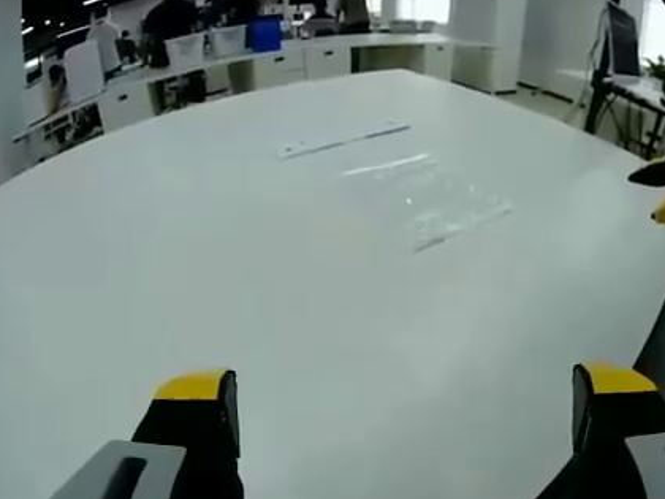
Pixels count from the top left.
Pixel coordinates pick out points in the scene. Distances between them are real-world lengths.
How long would a straight line from the spot at <581, 26> to the spot at <467, 289> be? Tell me briefly.
About 510.3 cm.
Estimate how far from the lens the white desk at <200, 249> is. Tell me briefly.
Approximately 39.6 cm.
Measure the straight-line distance from the spot at <364, 30> to the white desk at <200, 249>. Tell me briefly.
Around 439.3 cm.
Say whether the spot at <387, 331> sits closer to the lens than the spot at <228, 54> does. (yes/no)
yes
Can you measure the spot at <387, 331> to the spot at <428, 281>? Tell me briefly.
About 7.6 cm.
Compute the depth difference, the spot at <581, 26> minus the spot at <428, 281>. Tell me briefly.
About 254.0 cm further away.
Verify: the spot at <326, 336> has smaller depth from the camera than the spot at <364, 30>. (yes/no)
yes
The spot at <467, 289> is how far from the camera? Answer in a sentence.
The depth is 31.4 cm.
